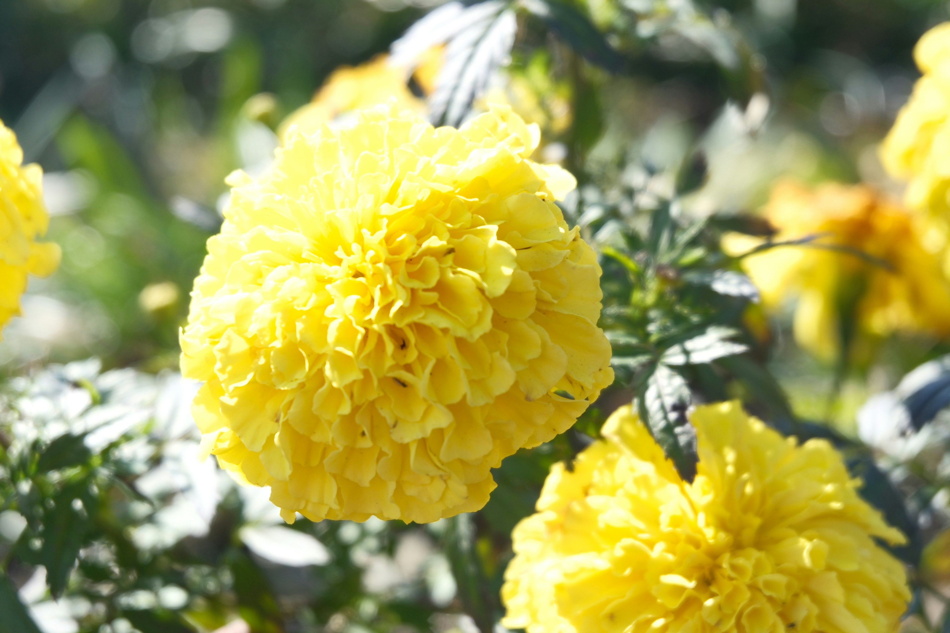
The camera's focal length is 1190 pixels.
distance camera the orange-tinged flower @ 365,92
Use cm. roughly 27.6 centimeters
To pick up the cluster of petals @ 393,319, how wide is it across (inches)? roughly 2.6 inches
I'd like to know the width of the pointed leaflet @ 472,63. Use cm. roughly 1.0 centimeters
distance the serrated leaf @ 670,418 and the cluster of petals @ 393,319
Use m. roughly 0.048 meters
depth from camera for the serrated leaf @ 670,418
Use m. roughly 0.186 meters
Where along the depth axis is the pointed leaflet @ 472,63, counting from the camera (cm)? roughly 21.8 centimeters
